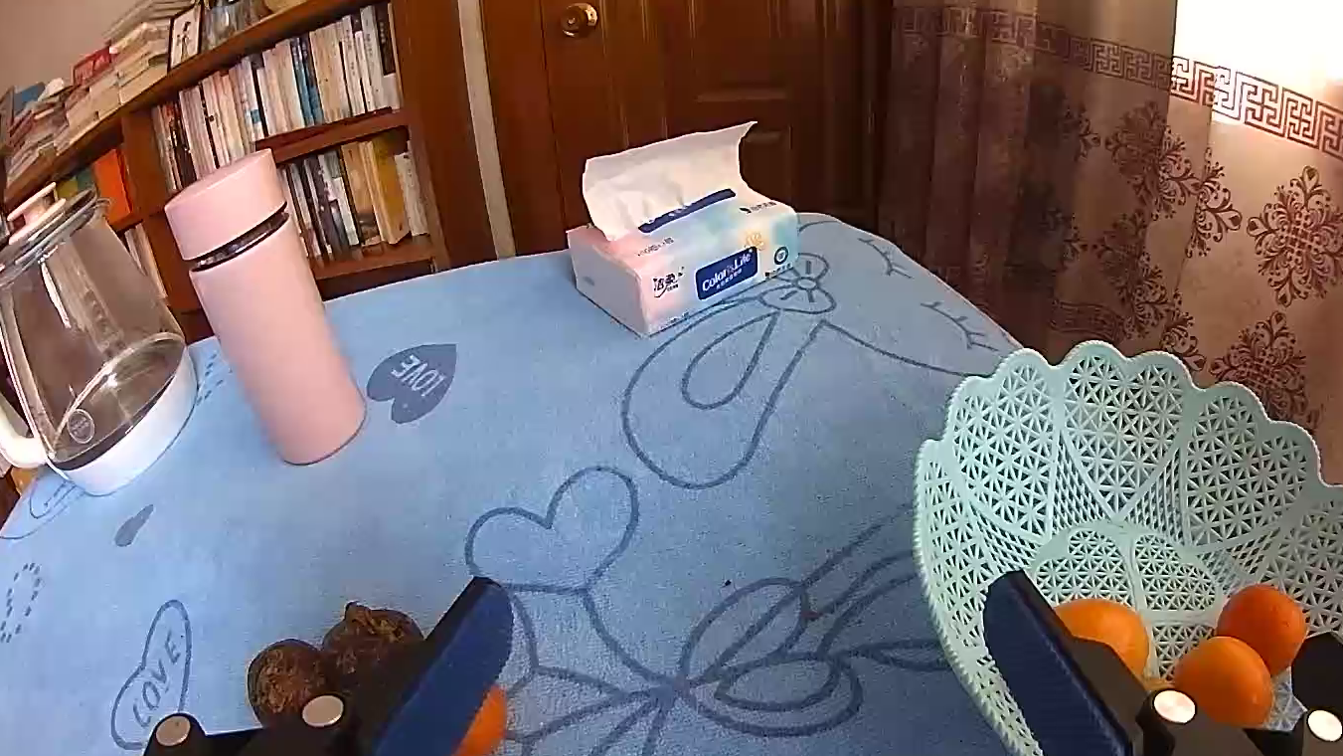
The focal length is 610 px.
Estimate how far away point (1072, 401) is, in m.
0.24
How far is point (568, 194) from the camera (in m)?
1.18
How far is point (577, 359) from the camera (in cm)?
33.3
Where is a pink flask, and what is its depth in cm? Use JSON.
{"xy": [292, 377], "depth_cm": 24.7}
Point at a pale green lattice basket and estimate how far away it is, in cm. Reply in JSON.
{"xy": [1109, 475], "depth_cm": 23.8}
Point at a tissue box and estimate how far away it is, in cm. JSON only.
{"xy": [734, 238], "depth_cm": 36.0}
